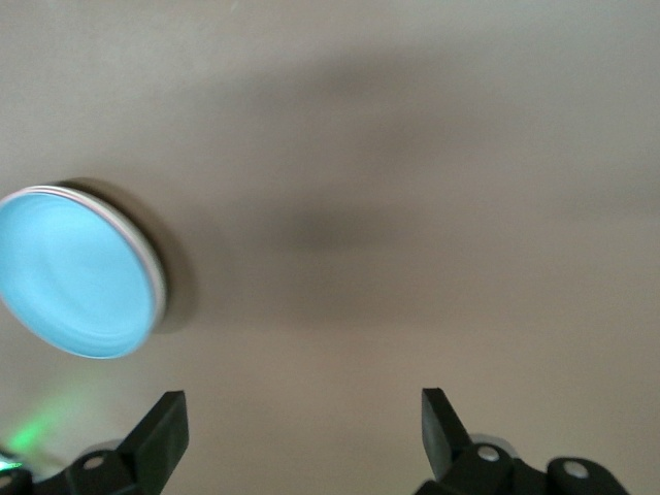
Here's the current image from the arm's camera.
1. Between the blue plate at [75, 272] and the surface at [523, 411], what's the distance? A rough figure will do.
51 cm
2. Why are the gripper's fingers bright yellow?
They aren't yellow; the gripper's fingers are black.
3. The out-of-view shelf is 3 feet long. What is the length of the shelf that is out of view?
3 feet
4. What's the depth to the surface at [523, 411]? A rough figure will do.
41 cm
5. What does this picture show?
A round, light-blue dish-like object with a pale rim sits at the left of a plain greyish-beige surface, with two black gripper fingers at the bottom and a green glow in the lower left.
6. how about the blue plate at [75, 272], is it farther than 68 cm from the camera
nope
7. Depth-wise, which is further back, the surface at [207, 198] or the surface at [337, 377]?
the surface at [337, 377]
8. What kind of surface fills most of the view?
A plain, smooth greyish-beige surface
